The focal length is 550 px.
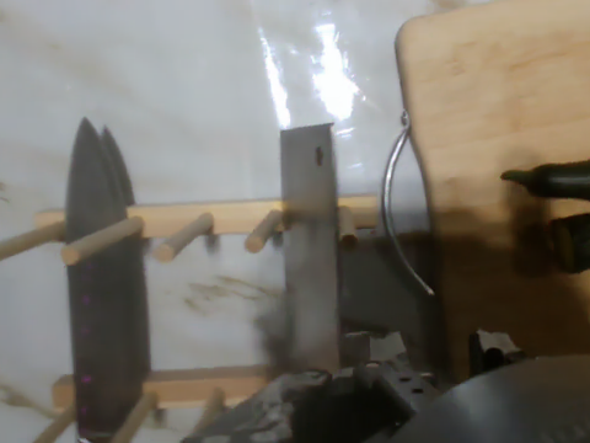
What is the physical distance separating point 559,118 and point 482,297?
12.0 cm

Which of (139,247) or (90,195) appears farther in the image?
(139,247)

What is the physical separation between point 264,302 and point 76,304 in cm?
11.2

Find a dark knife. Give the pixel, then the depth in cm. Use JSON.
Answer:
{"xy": [105, 295], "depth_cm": 34.0}

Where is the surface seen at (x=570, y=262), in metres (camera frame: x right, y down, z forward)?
(0.163, 0.024, 0.317)

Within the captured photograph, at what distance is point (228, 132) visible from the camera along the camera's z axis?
14.17 inches

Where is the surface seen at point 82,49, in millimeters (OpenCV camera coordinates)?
(-130, -106, 358)

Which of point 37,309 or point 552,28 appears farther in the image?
point 37,309

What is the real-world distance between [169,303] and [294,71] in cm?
17.1

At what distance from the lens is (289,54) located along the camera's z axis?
1.155 feet

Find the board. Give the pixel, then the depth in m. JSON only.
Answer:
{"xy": [516, 85], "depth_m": 0.328}

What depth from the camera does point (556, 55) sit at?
0.324 meters

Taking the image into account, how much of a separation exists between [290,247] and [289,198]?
3.1 cm

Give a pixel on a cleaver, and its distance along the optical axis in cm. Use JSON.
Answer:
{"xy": [311, 246], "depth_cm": 30.8}

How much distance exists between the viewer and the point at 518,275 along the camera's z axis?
34.4 centimetres

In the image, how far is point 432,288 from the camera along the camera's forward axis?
36.2cm

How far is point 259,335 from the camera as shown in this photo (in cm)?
37.5

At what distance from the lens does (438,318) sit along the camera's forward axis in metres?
0.364

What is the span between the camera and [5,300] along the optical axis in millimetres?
380
